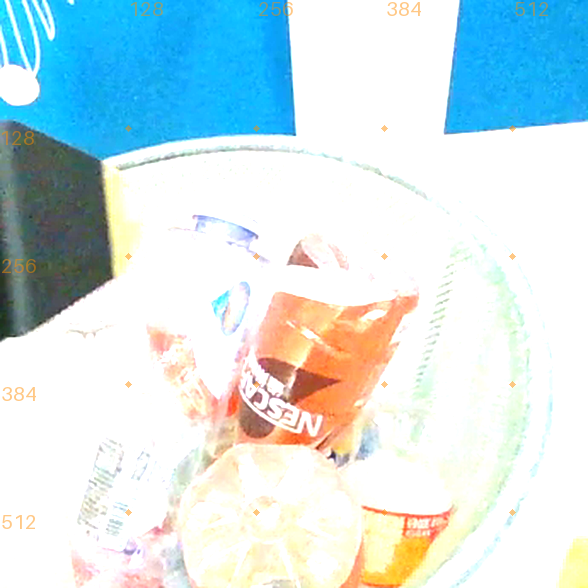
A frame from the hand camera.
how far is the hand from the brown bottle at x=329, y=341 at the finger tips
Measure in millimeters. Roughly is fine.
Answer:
187 millimetres
